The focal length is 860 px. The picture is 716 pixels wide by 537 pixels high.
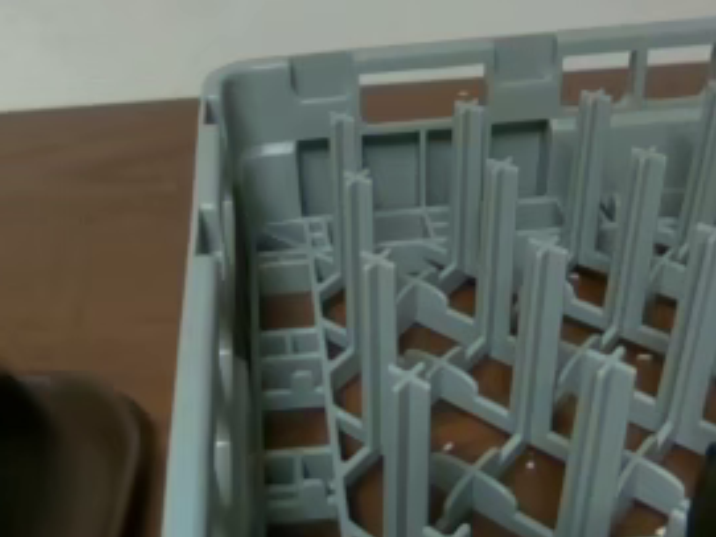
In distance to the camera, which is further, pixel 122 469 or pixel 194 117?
pixel 194 117

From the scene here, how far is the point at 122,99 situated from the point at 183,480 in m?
0.46

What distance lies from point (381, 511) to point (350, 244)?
107 mm

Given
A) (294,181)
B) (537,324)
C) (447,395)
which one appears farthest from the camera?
(294,181)

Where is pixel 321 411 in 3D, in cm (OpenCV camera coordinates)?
(-1.5, 5.4, 33.0)

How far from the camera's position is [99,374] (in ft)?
1.19

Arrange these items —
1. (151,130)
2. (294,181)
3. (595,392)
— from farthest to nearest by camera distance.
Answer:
1. (151,130)
2. (294,181)
3. (595,392)

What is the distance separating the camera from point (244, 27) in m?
0.57

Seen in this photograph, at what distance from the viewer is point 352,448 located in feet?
1.03

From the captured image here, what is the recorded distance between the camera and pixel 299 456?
30.4 centimetres

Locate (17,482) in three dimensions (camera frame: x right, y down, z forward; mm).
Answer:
(-126, 79, 309)

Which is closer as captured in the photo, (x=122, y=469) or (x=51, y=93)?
(x=122, y=469)

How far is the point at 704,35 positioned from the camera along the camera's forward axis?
0.40 metres

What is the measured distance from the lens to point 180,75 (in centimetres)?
58.5

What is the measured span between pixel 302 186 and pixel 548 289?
170 mm

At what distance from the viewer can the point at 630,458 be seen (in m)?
0.30

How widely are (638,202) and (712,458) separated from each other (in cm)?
26.1

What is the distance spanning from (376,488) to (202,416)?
0.12m

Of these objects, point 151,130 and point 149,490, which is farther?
point 151,130

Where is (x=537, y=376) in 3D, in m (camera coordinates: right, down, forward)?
(0.060, 0.036, 0.304)

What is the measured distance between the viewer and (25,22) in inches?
21.87

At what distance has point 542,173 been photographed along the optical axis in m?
0.43

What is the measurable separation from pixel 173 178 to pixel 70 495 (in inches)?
9.52
